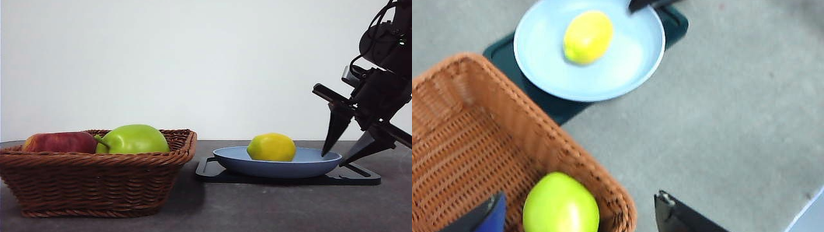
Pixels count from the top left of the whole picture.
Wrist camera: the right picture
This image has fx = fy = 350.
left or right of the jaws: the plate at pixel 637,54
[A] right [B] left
A
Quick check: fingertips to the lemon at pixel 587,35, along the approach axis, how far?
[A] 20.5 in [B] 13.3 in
B
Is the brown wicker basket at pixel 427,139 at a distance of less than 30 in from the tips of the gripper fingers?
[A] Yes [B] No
A
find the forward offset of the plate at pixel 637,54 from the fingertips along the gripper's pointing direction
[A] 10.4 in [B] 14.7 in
B
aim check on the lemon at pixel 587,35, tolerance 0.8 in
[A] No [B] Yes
A
